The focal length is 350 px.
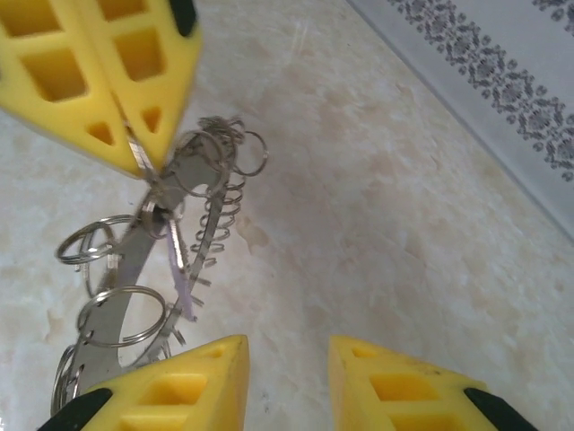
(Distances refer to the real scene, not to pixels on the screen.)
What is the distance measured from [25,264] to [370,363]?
334 millimetres

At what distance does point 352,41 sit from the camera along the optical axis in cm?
63.7

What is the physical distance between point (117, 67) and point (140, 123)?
0.043 ft

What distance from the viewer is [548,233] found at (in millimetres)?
501

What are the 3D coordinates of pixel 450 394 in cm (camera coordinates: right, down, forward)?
(2.9, 3.1, 6.2)

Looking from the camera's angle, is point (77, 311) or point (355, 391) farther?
point (77, 311)

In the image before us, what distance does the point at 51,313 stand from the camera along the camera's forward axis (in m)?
0.287

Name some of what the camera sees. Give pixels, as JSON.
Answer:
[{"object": "rings", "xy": [216, 145]}, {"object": "lilac-purple key", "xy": [180, 284]}]

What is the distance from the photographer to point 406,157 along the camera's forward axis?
507 millimetres

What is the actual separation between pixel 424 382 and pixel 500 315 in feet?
1.346

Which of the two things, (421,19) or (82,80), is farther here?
(421,19)

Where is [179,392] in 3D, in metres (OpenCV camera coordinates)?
(-0.022, 0.036, 0.072)

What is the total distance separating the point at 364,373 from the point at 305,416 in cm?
26.5

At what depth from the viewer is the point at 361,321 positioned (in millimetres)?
356

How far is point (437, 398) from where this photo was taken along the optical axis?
0.202 ft

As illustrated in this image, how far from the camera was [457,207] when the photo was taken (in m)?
0.480

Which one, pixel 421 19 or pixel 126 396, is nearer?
pixel 126 396

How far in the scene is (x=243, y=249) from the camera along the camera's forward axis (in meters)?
0.364
